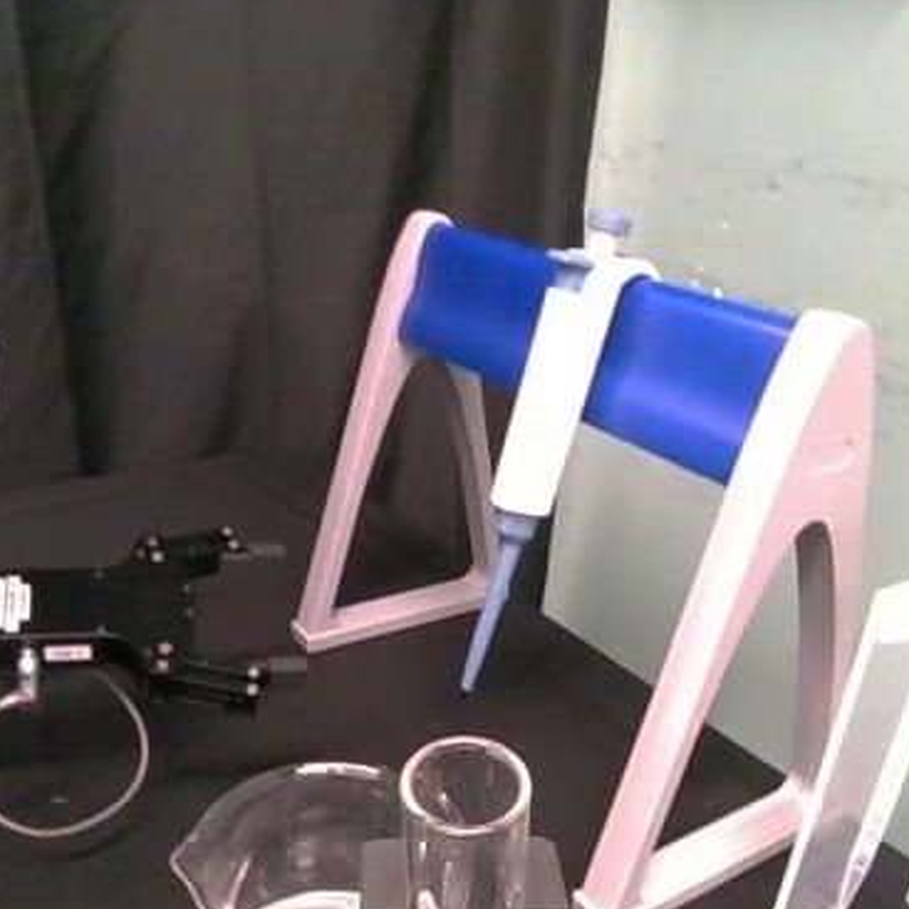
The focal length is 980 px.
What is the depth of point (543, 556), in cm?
111.2
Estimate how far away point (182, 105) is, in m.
0.79
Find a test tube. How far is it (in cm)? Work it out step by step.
Location: (466, 786)
Endpoints: (409, 901), (523, 901)
Span in pixels = 523 - 409 = 114 px
True span: about 1.6 cm
Depth = focal length * true span / span in pixels = 980 * 1.6 / 114 = 13.8 cm
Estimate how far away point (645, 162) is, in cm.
88.4
